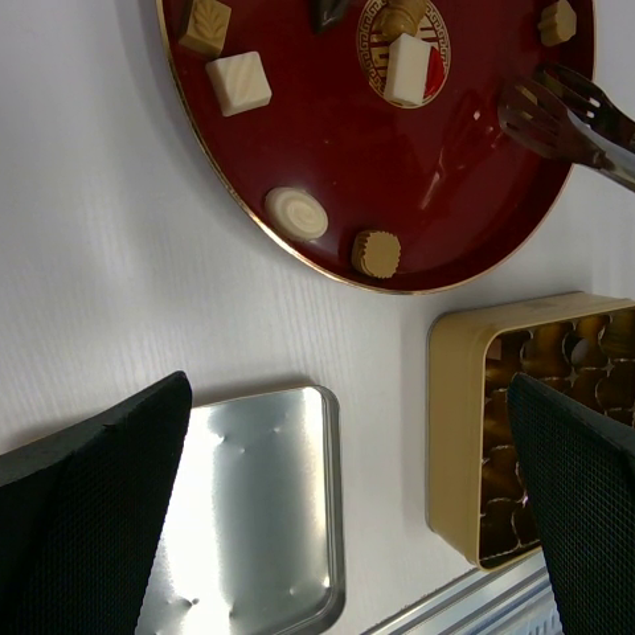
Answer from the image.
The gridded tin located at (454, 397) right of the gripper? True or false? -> True
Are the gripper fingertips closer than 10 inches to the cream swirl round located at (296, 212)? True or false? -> True
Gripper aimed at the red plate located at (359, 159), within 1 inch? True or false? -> False
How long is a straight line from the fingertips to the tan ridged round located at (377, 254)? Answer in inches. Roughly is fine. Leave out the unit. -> 7
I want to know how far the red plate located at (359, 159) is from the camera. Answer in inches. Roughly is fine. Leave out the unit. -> 12
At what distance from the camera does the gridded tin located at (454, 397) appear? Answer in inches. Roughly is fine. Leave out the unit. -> 14
